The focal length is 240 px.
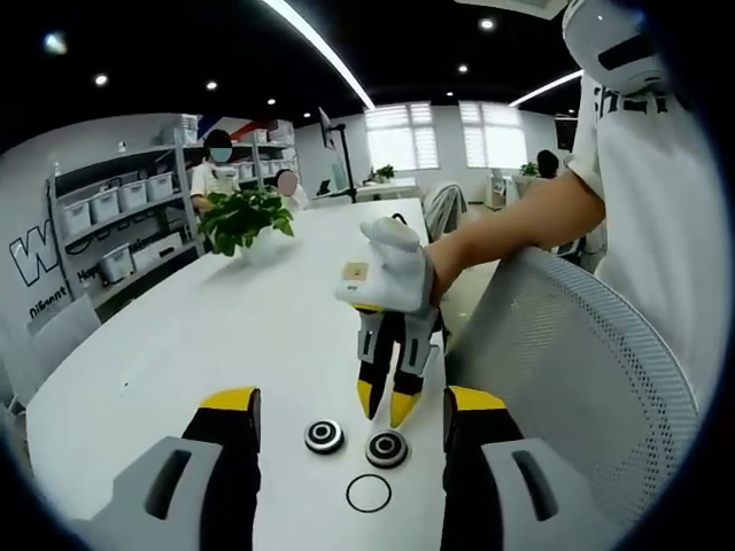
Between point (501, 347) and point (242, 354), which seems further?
point (242, 354)

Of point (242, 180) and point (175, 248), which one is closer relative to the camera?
point (175, 248)

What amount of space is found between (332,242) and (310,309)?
1.534 feet

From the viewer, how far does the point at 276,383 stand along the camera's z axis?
315 millimetres

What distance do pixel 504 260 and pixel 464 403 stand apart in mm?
235

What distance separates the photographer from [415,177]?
5.352 metres

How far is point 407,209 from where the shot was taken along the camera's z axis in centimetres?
136.6

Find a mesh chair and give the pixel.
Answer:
[574, 380]

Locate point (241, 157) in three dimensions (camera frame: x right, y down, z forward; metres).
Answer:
(-1.942, -1.987, 3.270)

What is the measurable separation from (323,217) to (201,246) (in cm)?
165.1

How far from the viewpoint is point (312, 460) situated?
0.204m

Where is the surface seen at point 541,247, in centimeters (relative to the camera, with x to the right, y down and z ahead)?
(20.6, -3.7, 21.9)

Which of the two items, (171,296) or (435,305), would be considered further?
(171,296)

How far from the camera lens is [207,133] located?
262.3 centimetres

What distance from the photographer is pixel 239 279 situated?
72.8 cm

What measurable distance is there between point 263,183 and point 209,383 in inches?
141.34

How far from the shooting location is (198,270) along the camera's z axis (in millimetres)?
918

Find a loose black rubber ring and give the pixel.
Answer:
(368, 495)

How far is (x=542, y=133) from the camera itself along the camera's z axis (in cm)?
399.5
